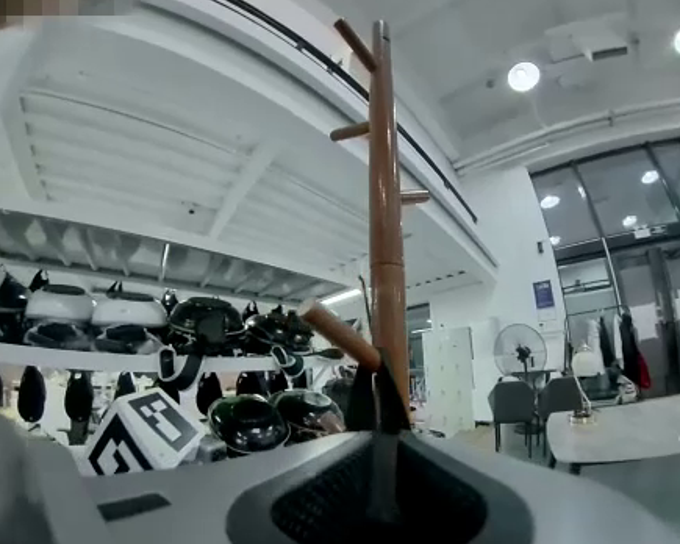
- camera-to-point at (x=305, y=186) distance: 2.14m
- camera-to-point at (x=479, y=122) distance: 3.97m
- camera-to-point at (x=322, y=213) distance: 2.55m
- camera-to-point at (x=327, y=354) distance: 1.04m
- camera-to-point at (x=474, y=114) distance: 3.84m
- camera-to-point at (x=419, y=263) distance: 3.70m
